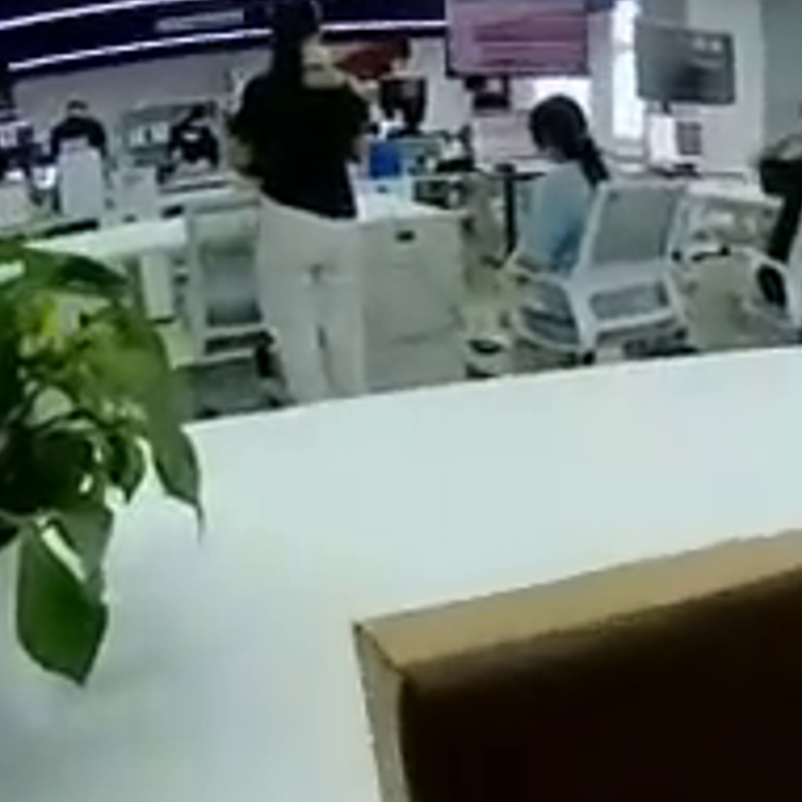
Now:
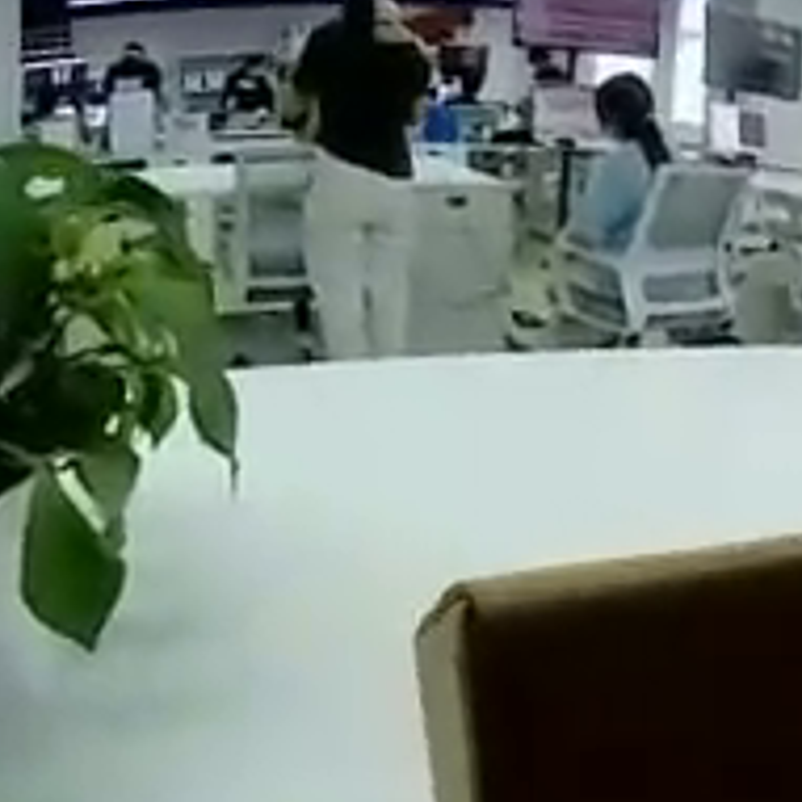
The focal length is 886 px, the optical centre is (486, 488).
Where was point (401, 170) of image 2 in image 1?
[345, 210]
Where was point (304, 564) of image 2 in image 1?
[271, 597]
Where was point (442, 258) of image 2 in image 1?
[394, 293]
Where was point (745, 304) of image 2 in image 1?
[696, 312]
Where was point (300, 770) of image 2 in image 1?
[277, 780]
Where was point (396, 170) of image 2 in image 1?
[341, 210]
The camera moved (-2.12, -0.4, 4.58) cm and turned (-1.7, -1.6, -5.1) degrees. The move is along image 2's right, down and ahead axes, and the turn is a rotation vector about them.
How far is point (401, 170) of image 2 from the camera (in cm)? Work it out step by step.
Same point in image 1: (345, 210)
Lens distortion: too large to triangulate
Depth ≈ 261.6 cm
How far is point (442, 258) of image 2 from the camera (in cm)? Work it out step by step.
Same point in image 1: (394, 293)
Lens distortion: small
With the camera's turn undone = (394, 293) rotated by (1.7, 1.6, 5.1) degrees = (437, 259)
Parallax in x = 437 - 442 = -5 px, too small to triangulate
Depth ≈ 294.2 cm
